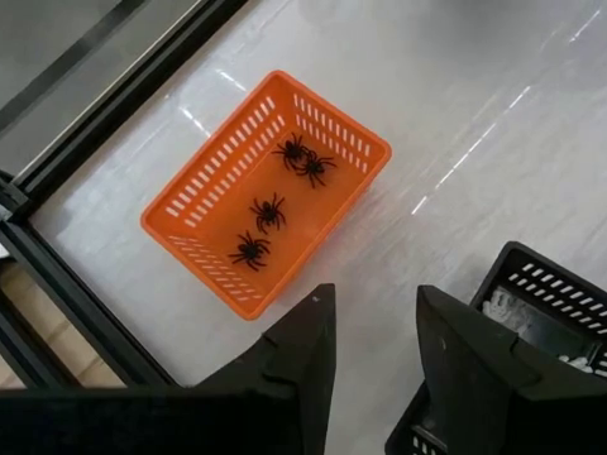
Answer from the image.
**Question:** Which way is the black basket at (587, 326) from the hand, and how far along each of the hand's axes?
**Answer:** About 0.162 metres right, 0.104 metres down and 0.148 metres forward.

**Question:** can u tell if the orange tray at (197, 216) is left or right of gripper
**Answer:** I'm going with left.

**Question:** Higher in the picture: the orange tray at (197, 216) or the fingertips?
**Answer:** The orange tray at (197, 216) is higher in the picture.

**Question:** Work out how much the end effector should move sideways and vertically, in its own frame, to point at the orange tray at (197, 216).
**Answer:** The sideways and vertical offset from the gripper's axis to the orange tray at (197, 216) is 0.124 metres left and 0.045 metres down.

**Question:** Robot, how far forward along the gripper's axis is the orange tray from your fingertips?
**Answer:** That'd be 0.213 metres.

